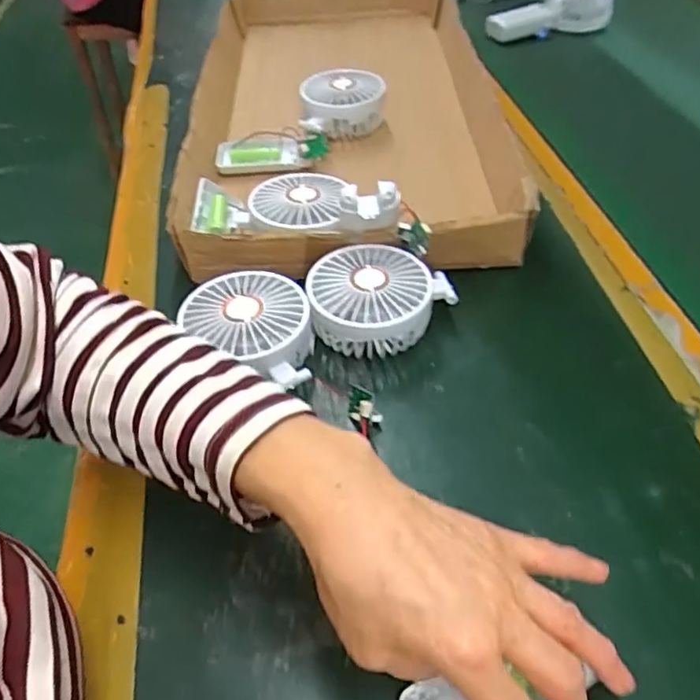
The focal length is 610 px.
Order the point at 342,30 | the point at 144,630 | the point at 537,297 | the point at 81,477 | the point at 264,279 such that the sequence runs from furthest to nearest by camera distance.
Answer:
the point at 342,30 → the point at 537,297 → the point at 264,279 → the point at 81,477 → the point at 144,630

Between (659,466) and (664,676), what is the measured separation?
12.1 cm

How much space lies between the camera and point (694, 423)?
1.258ft

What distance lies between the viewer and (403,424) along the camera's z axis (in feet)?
1.308

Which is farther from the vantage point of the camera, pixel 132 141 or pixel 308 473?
pixel 132 141

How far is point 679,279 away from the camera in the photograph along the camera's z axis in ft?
2.657

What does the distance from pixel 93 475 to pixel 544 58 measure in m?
0.843

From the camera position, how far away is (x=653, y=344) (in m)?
0.432

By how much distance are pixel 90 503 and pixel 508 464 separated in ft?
0.820

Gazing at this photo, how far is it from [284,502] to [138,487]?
18.1 centimetres

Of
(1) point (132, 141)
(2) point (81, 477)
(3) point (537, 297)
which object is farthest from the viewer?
(1) point (132, 141)

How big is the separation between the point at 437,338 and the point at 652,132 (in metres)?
0.493

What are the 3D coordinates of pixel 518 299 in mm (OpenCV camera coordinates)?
(134, -40, 489)

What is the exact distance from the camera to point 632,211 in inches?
31.60

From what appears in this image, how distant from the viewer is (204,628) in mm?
311

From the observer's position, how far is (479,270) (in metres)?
0.500

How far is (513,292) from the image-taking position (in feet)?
1.626

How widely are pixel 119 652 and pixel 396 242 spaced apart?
1.031 ft

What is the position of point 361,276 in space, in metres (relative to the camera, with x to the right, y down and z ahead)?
(0.008, -0.051, 0.429)

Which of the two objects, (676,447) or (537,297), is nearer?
(676,447)

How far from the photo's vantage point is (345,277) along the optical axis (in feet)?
1.398

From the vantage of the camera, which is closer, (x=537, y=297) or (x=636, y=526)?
(x=636, y=526)

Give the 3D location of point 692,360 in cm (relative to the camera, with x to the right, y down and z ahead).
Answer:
(23.3, 0.7, 41.6)
